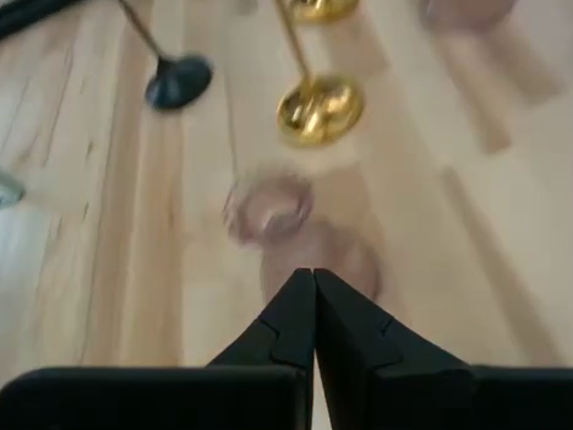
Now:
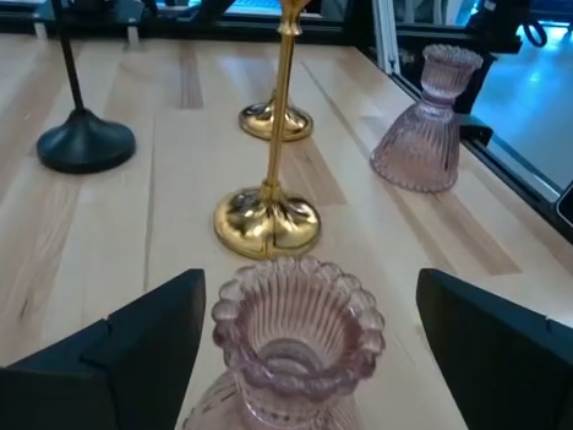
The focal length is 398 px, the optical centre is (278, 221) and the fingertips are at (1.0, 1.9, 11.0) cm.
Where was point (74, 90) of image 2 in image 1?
[152, 47]
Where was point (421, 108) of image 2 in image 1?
out of view
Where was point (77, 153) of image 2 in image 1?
[173, 93]
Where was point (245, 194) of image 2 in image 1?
[296, 90]
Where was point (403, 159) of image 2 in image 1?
[447, 4]
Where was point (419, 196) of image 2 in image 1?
[467, 38]
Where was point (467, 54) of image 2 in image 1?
out of view
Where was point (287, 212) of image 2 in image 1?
[331, 96]
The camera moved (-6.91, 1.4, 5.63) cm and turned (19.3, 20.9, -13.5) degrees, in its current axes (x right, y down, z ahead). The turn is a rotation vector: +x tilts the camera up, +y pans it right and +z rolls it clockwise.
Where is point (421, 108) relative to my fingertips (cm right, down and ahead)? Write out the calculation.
In image 1: out of view, so can't triangulate
Depth by eye ≈ 29.6 cm
Right of the camera ≈ 10.8 cm
Down from the camera ≈ -8.5 cm
Offset = (right, down, depth) − fingertips = (10.8, -8.5, 29.6) − (1.0, 1.9, 11.0) = (9.8, -10.4, 18.6) cm
Between the fingers? no
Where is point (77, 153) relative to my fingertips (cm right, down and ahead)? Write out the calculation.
In image 1: (173, 93)
Lens distortion: small
Without the rotation = (173, 93) rotated by (-19.3, -20.9, 13.5) degrees = (29, 181)
Disparity in x = 29 − 77 = -48 px
Pixels from centre = 29 − 278 = -249 px
Depth = (focal length × move right − pixels from centre × move ahead) ÷ disparity = (398 × (-6.91) − (-249) × 5.63) ÷ (-48) = (-2750.18 − (-1401.87)) ÷ (-48) = -1348.31 ÷ (-48) = 28.1 cm
Right of the camera = (x − centre x) × depth ÷ focal length = (77 − 278) × 28.1 ÷ 398 = -14.2 cm
Down from the camera = (y − centre y) × depth ÷ focal length = (153 − 221) × 28.1 ÷ 398 = -4.8 cm
Offset = (right, down, depth) − fingertips = (-14.2, -4.8, 28.1) − (1.0, 1.9, 11.0) = (-15.2, -6.7, 17.1) cm
Between the fingers? no
